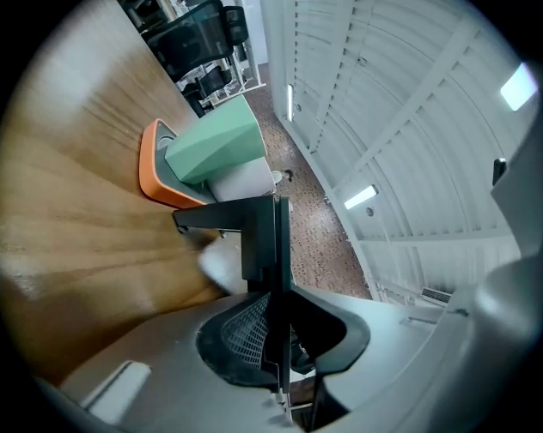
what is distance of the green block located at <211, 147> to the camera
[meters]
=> roughly 0.10 m
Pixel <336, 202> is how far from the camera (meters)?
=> roughly 3.18 m
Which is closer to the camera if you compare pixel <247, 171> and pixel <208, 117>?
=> pixel <208, 117>
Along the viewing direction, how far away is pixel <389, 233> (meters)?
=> roughly 2.00 m
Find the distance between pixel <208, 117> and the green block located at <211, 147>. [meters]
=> roughly 0.03 m
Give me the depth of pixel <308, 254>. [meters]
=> roughly 3.01 m
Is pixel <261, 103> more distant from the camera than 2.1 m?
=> yes
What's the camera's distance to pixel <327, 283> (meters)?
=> roughly 2.83 m
